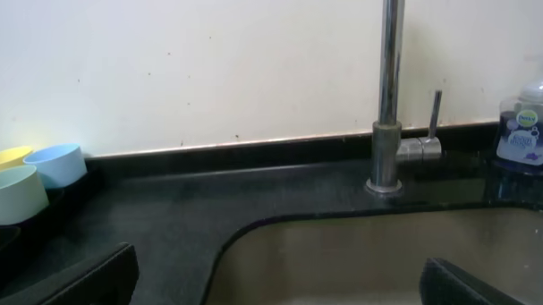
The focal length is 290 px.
1. If this image loads line by line from the top down, which of the faucet or the white cup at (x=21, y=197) appears on screen first?
1. the faucet
2. the white cup
1
2. Cropping in from just one edge, from which edge, bottom or top, would the white cup survive longer than the faucet?
1. bottom
2. top
2
3. Which way should I slide the picture under the crop box to centre the white cup, left or right?
1. right
2. left
1
4. Would a robot that believes the white cup is further left than the faucet in this view be mistaken?
1. yes
2. no
2
